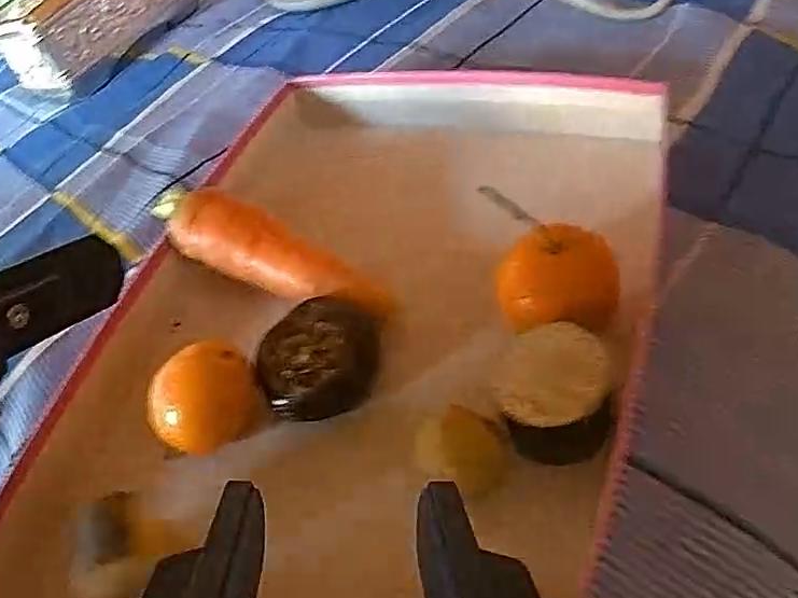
Input: If I poke the carrot on its right side, will it slide toward the centre of the photo?
Output: No.
Input: If the image were cropped to keep only x >= width / 2, would the carrot be cut out?
Output: Yes.
